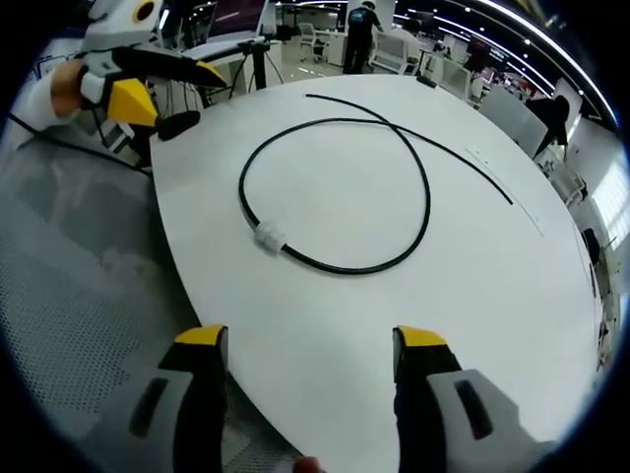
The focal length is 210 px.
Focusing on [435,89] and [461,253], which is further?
[435,89]

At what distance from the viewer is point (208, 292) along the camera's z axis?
0.18 meters

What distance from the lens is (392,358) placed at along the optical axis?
0.512 ft

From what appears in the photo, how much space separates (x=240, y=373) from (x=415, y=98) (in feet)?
2.50

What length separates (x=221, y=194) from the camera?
24.1cm

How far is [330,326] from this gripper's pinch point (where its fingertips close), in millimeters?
50

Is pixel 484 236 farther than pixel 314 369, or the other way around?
pixel 484 236

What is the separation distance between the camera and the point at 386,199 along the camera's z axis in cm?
25.0

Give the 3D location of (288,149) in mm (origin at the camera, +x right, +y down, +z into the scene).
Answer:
(-39, -133, 291)

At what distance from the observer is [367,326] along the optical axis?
0.564ft

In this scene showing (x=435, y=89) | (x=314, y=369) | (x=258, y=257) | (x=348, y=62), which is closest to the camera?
(x=314, y=369)

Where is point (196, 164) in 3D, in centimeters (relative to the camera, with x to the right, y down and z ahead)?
(-18.5, -11.5, 27.2)

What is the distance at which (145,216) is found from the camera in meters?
0.21

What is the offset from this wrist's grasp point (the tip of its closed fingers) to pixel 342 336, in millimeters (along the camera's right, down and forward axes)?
(20, 25, 41)

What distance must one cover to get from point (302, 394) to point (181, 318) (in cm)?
14.0

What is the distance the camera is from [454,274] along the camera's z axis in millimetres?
201

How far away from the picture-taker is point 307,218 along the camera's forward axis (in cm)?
22.8

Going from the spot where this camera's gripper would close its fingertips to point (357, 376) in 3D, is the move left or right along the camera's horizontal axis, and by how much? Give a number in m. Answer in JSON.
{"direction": "right", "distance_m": 0.033}

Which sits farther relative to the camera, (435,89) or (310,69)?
(310,69)

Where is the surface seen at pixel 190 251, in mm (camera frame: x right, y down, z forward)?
(-137, 16, 199)

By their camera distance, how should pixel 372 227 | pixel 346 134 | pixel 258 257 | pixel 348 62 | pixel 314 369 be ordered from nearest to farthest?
pixel 314 369, pixel 258 257, pixel 372 227, pixel 346 134, pixel 348 62

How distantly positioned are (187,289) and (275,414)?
14.6 cm

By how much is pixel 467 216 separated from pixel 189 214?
1.258 feet

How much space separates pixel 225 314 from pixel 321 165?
0.724ft

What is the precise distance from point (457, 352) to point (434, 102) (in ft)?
2.35

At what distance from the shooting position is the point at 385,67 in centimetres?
175.9

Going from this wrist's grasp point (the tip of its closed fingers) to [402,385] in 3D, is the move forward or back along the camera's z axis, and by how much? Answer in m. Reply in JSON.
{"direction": "back", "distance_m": 0.066}
